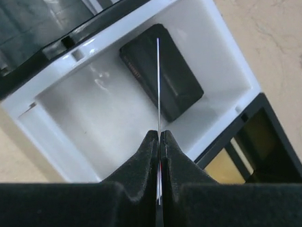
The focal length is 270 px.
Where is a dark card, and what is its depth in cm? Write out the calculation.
Position in the image: (177, 86)
Edges: (138, 36), (188, 107)
Span in pixels = sqrt((188 - 138)^2 + (107 - 36)^2) = 87 px
Real span: about 9.0 cm
Distance from the camera = focal length * real span / span in pixels = 270 * 9.0 / 87 = 27.9 cm
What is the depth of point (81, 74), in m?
0.250
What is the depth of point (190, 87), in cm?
29.0
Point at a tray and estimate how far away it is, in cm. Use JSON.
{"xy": [75, 62], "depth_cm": 17.2}
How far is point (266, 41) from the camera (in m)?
0.368
